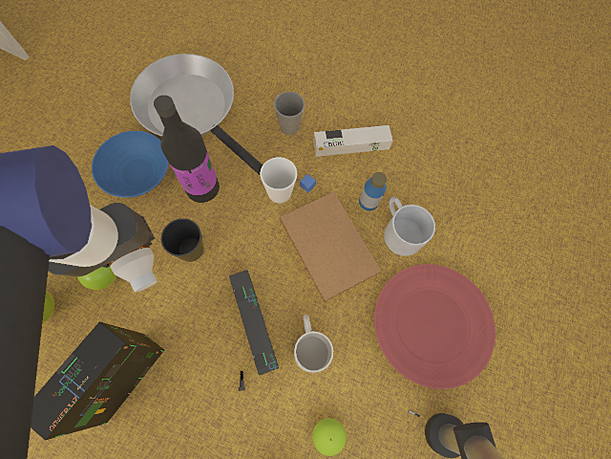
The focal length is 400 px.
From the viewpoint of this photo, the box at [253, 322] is 30.2 inches away.
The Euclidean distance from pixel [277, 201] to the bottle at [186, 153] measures 9.6 inches.
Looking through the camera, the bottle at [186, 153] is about 27.9 inches away.
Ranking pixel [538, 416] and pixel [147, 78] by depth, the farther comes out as pixel [147, 78].
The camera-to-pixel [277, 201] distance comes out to 34.9 inches.
